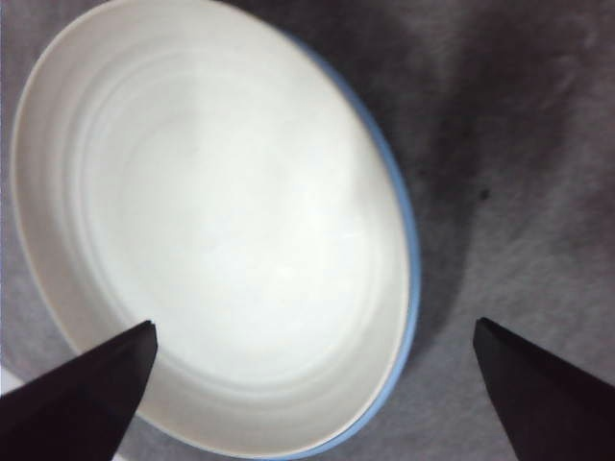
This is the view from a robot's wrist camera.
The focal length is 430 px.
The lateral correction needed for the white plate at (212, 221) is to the left.
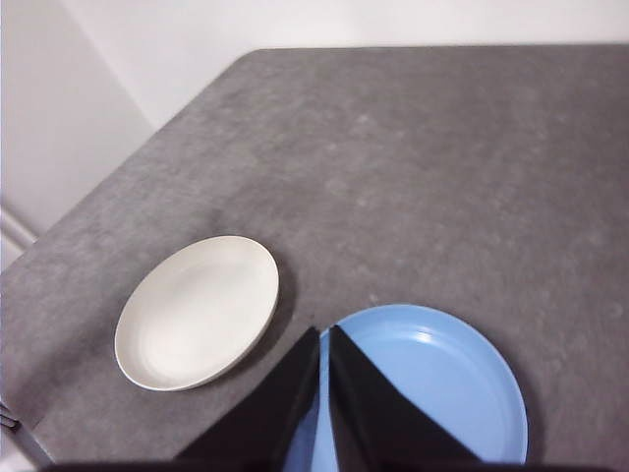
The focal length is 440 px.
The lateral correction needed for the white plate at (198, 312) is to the left.
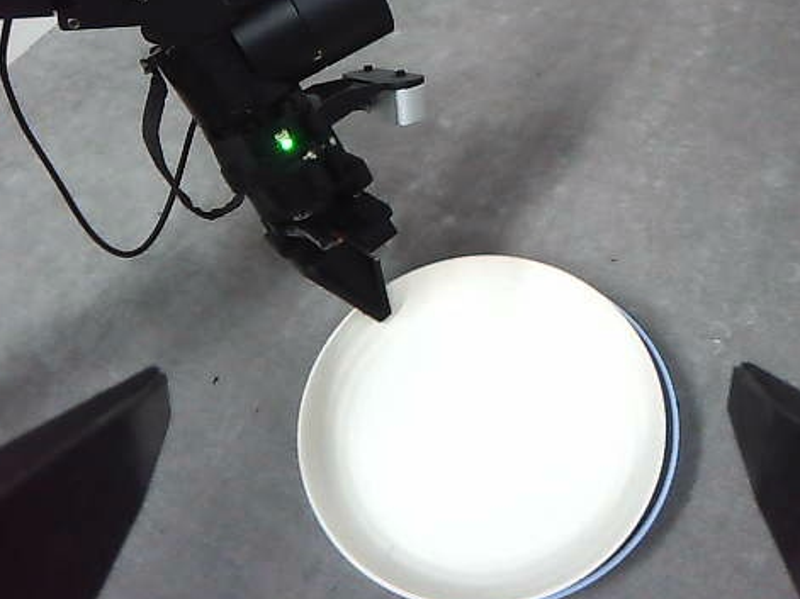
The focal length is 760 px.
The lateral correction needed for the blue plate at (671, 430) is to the right.
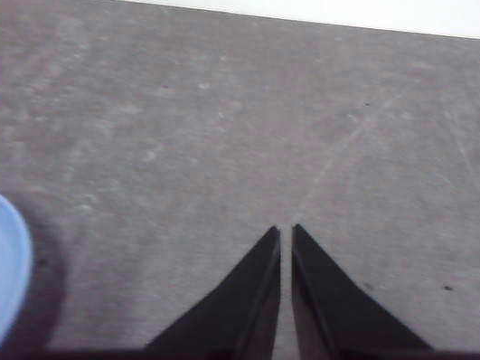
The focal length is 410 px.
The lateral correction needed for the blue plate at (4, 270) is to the left.
